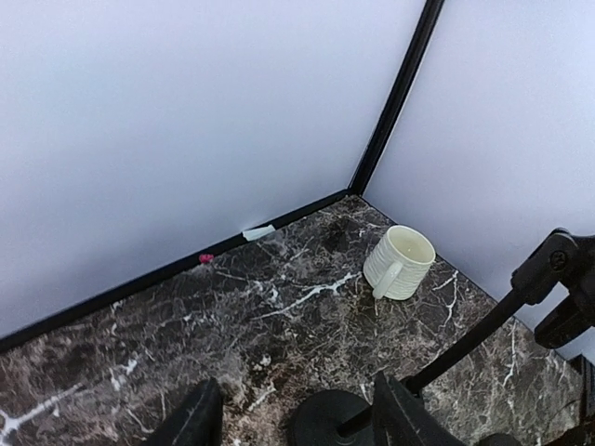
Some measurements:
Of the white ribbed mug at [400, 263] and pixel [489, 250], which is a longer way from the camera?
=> Pixel [489, 250]
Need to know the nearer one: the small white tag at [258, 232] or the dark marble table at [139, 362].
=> The dark marble table
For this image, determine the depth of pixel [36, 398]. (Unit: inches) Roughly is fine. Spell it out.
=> Nine inches
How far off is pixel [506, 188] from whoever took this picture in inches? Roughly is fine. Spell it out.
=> Twenty-two inches
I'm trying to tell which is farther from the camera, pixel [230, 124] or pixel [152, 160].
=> Pixel [230, 124]
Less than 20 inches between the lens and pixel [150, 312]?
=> Yes
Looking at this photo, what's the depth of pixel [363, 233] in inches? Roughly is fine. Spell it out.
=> Twenty-four inches
